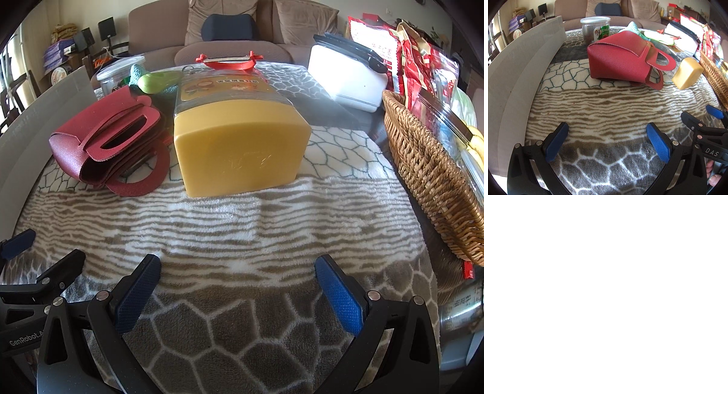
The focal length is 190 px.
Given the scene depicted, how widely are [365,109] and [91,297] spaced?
45.7 cm

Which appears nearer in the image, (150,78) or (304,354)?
(304,354)

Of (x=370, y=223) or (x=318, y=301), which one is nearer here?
(x=318, y=301)

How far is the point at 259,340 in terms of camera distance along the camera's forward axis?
81 millimetres

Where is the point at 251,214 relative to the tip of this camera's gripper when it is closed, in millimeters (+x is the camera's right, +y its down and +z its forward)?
(9, -27, 1)

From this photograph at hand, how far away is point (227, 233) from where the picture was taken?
122mm

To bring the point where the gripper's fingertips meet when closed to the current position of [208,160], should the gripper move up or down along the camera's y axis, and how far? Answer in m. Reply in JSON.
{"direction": "up", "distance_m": 0.061}

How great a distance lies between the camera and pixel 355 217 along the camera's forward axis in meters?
0.13

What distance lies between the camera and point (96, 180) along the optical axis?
122 mm

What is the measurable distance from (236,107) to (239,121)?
1.7cm

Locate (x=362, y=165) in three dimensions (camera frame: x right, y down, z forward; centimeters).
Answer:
(13.4, -3.9, 16.6)

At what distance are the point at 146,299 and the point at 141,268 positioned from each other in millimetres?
18

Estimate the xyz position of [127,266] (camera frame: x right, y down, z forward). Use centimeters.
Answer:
(-7.5, 4.4, 10.6)

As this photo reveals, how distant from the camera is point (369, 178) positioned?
15.4 centimetres

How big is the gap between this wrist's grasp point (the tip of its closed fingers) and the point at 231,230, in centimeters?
1.9

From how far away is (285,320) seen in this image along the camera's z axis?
0.09m

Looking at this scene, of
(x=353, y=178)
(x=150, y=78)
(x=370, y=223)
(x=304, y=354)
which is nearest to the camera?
(x=304, y=354)

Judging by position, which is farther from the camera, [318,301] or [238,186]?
[238,186]

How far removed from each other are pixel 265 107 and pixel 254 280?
108mm

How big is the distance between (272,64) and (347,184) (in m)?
0.47

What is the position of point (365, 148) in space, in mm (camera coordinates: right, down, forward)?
(160, -66, 186)

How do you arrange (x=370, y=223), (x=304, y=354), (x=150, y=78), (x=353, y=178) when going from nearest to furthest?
1. (x=304, y=354)
2. (x=150, y=78)
3. (x=370, y=223)
4. (x=353, y=178)

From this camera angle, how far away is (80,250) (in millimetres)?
103

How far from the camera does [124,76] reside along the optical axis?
192 millimetres

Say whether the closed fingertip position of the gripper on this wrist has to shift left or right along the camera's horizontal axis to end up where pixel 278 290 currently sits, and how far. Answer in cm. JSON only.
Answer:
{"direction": "right", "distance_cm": 2.2}

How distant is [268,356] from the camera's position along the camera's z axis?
74 millimetres

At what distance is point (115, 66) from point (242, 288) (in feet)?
1.18
